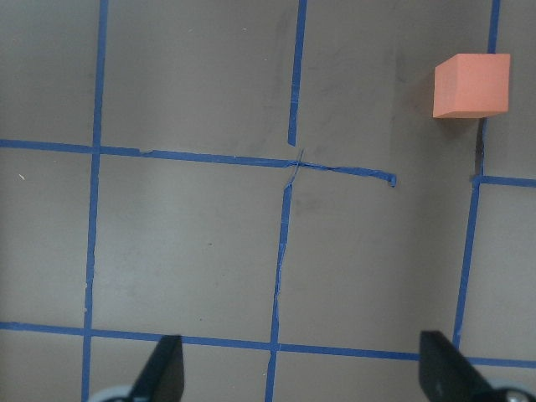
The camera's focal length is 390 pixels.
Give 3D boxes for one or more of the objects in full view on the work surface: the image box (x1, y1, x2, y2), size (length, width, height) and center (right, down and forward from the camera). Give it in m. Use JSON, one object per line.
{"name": "orange cube", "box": [433, 54, 511, 118], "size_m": [0.065, 0.062, 0.060], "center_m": [0.232, -0.128, 0.452]}

